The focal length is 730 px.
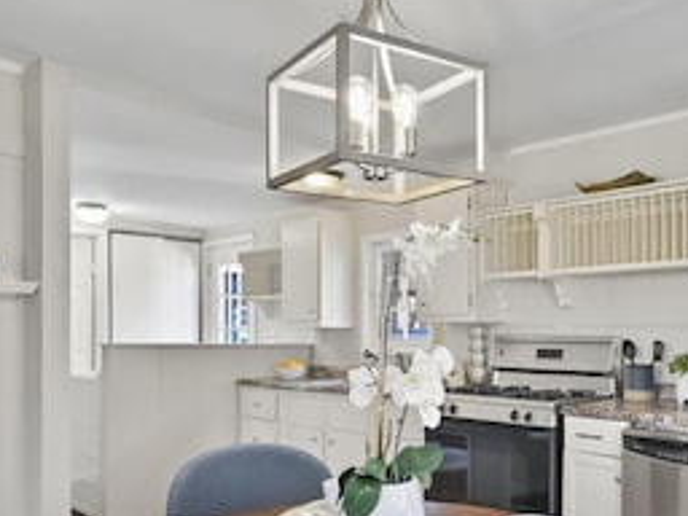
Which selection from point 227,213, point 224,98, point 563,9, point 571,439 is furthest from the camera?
point 227,213

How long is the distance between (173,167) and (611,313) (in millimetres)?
2985

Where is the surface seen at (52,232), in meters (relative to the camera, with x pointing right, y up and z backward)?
(-1.17, 0.07, -3.25)

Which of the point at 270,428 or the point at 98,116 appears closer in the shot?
the point at 98,116

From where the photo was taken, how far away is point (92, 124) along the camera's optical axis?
13.8ft

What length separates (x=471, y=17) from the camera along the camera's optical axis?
8.31ft

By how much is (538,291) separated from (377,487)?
2866 millimetres

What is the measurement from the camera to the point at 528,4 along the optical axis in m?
2.42

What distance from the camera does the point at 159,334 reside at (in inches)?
300

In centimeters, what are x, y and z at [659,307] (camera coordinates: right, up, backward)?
(157, -25, -342)

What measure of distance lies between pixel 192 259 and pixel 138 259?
52 cm

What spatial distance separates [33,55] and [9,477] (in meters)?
1.70

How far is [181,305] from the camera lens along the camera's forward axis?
25.2ft

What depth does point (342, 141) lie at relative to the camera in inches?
58.2

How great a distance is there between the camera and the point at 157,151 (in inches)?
185

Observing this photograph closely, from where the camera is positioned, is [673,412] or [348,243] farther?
[348,243]

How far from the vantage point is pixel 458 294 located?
167 inches

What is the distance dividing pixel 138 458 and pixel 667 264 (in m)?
3.40

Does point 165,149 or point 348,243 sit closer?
point 165,149

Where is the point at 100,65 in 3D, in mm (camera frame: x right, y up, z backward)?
(-948, 743, -3269)

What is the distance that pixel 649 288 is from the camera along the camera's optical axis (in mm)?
3472

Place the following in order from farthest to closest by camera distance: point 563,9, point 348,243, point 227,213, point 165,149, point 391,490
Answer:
1. point 227,213
2. point 348,243
3. point 165,149
4. point 563,9
5. point 391,490

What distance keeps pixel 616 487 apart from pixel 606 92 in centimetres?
172
